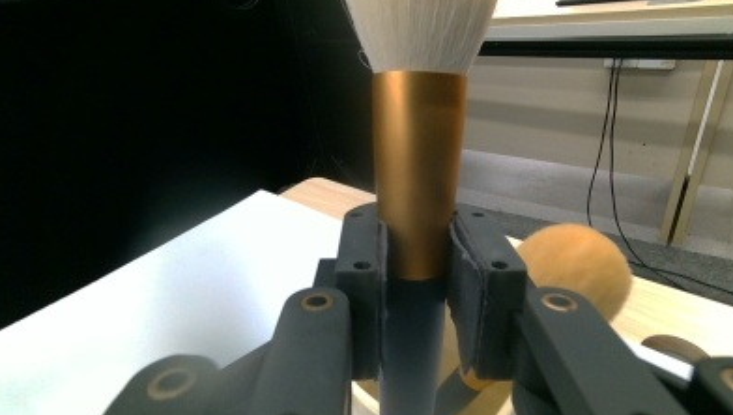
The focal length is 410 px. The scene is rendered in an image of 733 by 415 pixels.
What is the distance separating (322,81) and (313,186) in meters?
0.75

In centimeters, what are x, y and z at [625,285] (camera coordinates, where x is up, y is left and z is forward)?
(-3.0, -9.9, 15.2)

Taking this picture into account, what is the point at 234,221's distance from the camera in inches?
22.55

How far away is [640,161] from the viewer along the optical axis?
1.25 metres

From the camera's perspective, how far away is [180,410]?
53 mm

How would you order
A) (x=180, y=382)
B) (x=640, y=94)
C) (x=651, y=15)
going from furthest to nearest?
(x=640, y=94) > (x=651, y=15) > (x=180, y=382)

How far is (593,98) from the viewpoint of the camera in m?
1.24

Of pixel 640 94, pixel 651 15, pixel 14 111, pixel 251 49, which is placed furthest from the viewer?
pixel 251 49

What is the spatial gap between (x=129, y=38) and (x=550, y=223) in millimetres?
1506

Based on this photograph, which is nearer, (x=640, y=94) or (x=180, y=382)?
(x=180, y=382)

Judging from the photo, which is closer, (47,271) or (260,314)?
(260,314)

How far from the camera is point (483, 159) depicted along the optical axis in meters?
1.62

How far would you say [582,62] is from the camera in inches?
47.91

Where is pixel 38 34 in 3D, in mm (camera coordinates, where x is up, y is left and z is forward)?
(399, 756, 957)

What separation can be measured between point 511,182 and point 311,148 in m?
0.79

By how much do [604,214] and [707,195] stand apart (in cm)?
29.4

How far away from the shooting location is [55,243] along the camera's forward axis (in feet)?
3.50

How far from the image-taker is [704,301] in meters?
0.35

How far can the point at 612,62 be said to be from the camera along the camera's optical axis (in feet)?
3.82

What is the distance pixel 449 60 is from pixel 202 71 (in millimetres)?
1332

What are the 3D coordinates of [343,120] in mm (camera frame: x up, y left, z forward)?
(287, 76, 1349)

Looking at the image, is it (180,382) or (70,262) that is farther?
(70,262)

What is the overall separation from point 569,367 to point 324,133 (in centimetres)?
143.3
